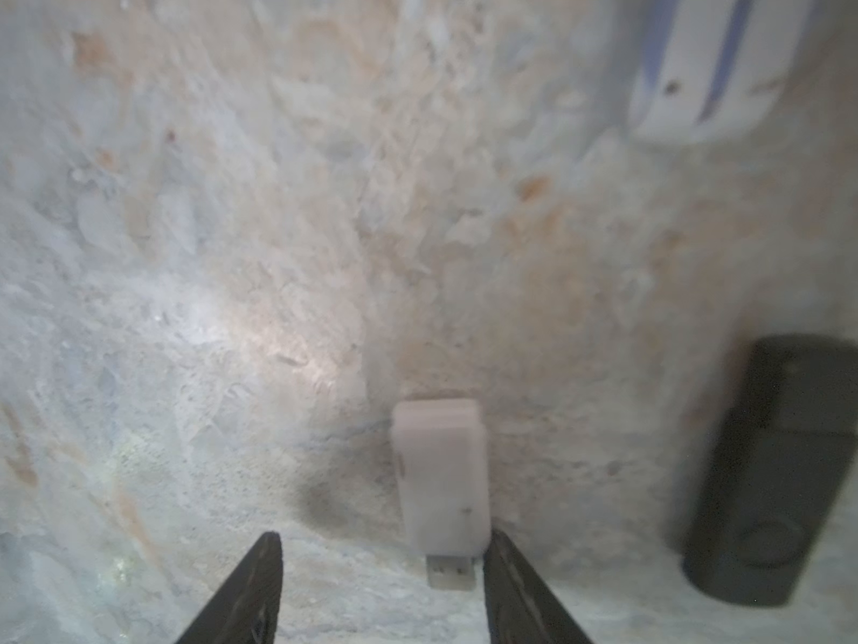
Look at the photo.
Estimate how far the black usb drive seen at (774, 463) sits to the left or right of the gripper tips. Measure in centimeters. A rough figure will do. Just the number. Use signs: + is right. 7
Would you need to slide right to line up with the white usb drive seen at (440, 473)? Yes.
